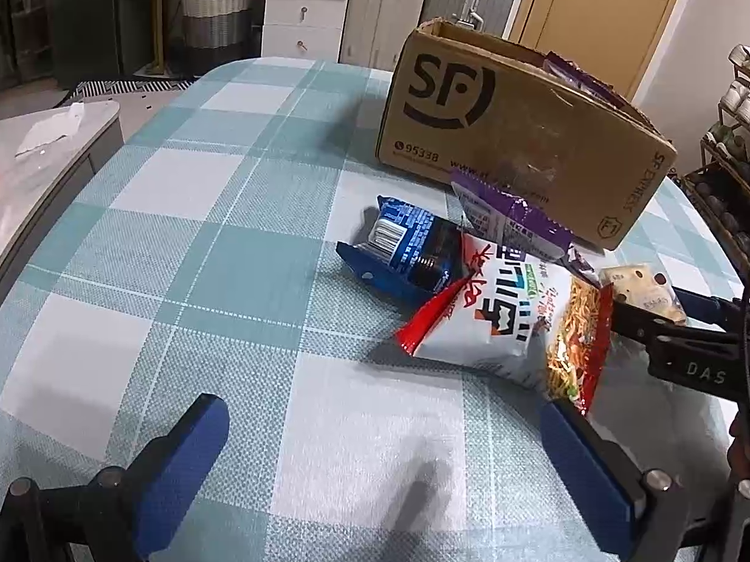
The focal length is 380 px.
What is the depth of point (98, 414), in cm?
13.6
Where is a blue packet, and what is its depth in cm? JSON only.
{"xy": [409, 258], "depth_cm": 20.4}
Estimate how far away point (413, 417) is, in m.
0.178
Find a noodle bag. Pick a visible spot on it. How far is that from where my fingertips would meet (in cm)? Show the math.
Where the fingertips would meet: at (387, 388), depth ~ 13.1 cm
Noodle bag: at (521, 318), depth ~ 16.6 cm
Ahead = object depth - fingertip depth = 16.6 - 13.1 = 3.5 cm
Right of the fingertips ~ 6.2 cm
Down from the fingertips ~ -2.2 cm
Total distance = sqrt(ahead**2 + right**2 + down**2) = sqrt(3.5**2 + 6.2**2 + (-2.2)**2) = 7.5 cm
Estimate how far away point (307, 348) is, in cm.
19.1
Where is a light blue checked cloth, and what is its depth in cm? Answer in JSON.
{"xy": [382, 532], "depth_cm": 13.8}
